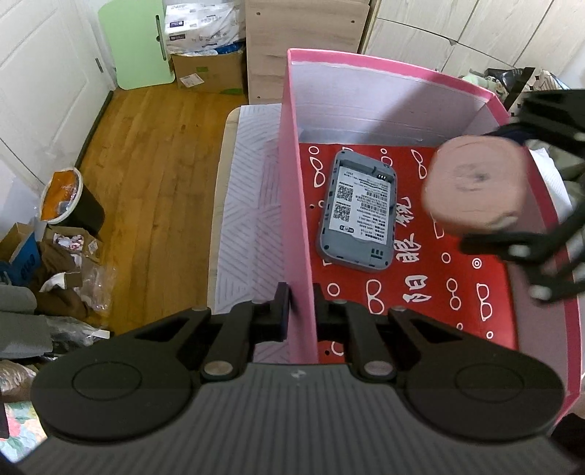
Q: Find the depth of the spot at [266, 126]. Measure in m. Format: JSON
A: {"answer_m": 0.250}
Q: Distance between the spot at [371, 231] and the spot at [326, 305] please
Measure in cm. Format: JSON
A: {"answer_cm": 11.5}
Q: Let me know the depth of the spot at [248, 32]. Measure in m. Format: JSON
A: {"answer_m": 0.827}
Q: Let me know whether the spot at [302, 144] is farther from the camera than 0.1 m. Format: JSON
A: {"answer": true}
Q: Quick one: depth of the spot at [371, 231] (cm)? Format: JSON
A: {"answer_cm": 20.4}
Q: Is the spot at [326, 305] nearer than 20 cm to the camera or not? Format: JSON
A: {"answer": true}
